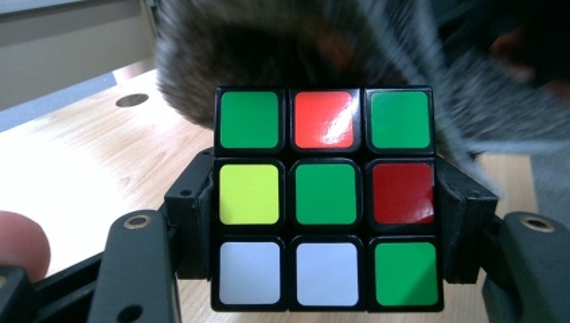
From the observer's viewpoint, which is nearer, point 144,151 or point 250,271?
point 250,271

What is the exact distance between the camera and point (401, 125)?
8.1 cm

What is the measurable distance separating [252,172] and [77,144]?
37.0 cm

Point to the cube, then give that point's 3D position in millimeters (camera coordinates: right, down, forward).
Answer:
(323, 198), at (11, 10, 81)

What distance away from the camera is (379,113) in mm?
81

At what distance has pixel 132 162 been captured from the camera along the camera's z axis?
0.321 metres

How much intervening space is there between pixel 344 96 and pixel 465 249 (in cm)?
5.0

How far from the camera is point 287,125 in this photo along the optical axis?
8.3cm

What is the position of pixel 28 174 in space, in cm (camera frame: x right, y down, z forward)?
(-27.6, 1.4, 31.3)

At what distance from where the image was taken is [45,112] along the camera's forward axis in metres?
1.364

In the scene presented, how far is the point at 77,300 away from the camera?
0.061 meters

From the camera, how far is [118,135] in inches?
14.55

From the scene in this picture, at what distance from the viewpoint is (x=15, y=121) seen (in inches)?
50.19

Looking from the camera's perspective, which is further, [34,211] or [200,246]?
[34,211]

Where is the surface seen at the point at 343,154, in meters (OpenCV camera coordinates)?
(0.016, -0.002, 0.082)

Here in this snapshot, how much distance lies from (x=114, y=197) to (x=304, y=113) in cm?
25.9

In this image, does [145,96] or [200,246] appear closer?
[200,246]

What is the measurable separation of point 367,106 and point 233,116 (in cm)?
3.8
